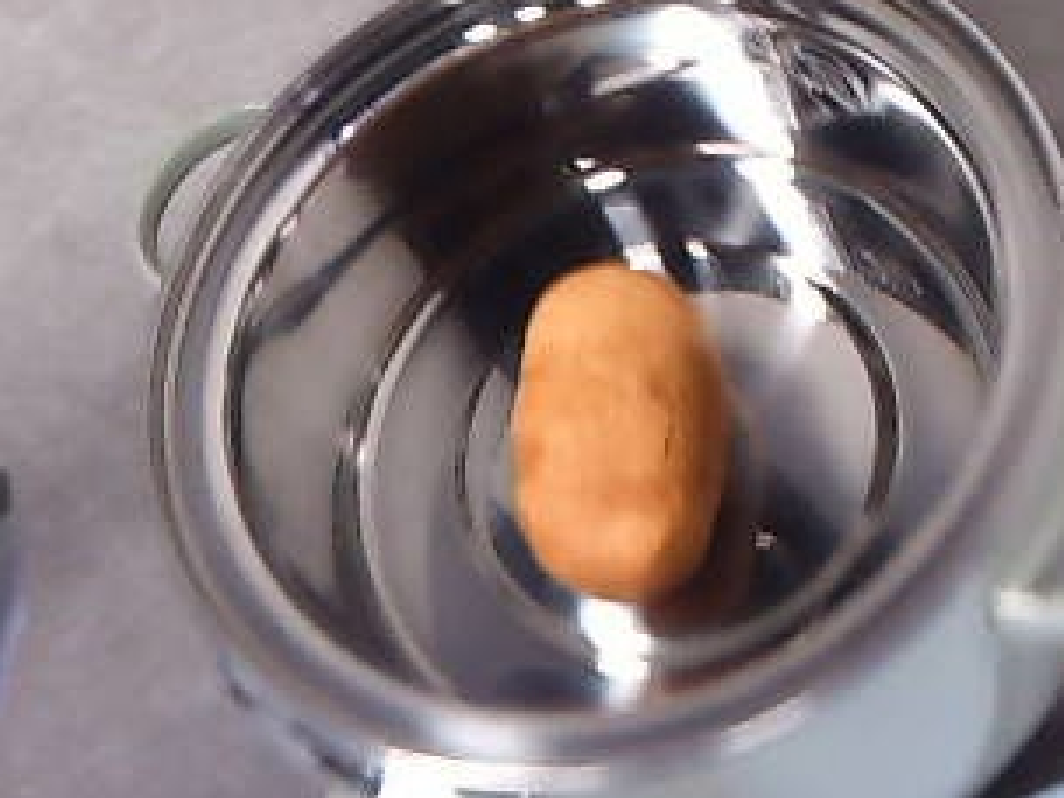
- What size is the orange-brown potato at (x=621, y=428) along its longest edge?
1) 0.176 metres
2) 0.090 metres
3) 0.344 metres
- 2)
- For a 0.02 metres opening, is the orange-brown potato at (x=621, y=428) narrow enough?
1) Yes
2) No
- 2)
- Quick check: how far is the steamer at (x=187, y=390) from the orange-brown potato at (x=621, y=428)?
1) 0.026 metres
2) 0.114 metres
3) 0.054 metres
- 2)
